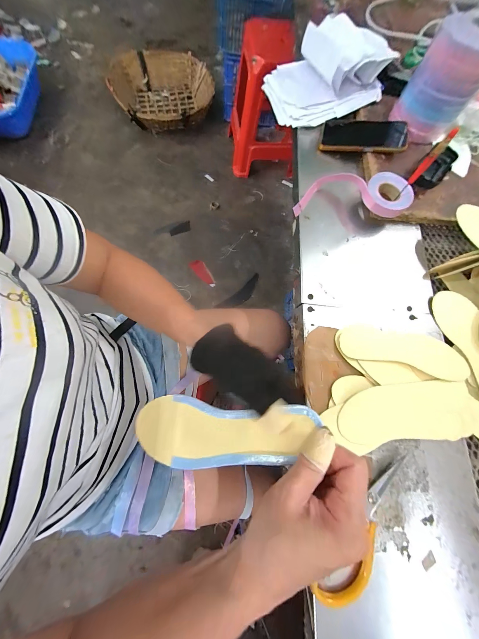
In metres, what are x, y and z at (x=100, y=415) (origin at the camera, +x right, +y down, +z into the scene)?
(-0.159, 0.110, 0.248)

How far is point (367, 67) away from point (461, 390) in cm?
62.0

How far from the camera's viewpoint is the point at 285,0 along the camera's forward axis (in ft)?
3.274

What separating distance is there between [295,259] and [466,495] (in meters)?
1.030

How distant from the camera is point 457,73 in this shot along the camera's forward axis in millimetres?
361

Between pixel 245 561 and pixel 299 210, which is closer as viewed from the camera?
pixel 245 561

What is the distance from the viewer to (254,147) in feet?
3.856

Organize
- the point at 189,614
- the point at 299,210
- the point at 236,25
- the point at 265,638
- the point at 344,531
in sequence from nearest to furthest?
the point at 344,531 < the point at 189,614 < the point at 299,210 < the point at 265,638 < the point at 236,25

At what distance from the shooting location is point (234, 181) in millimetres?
1348

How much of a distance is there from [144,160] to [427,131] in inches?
60.65

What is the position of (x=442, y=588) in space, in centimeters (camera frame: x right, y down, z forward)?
(24.7, 32.7, 26.4)

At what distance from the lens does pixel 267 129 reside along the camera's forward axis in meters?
1.447

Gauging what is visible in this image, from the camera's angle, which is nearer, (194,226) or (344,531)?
(344,531)

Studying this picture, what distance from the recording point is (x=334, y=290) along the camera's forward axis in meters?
0.369

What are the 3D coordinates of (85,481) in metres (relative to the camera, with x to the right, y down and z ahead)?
(-0.193, 0.203, 0.272)

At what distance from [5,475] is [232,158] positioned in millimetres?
1625

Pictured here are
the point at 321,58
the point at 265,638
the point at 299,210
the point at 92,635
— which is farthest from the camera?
the point at 265,638

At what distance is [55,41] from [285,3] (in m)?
1.655

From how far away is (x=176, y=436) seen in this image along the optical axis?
225mm

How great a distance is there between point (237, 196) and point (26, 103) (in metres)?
1.356

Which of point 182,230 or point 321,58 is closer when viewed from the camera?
point 321,58

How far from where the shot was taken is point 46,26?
4.871ft

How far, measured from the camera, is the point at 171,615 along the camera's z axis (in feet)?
0.534
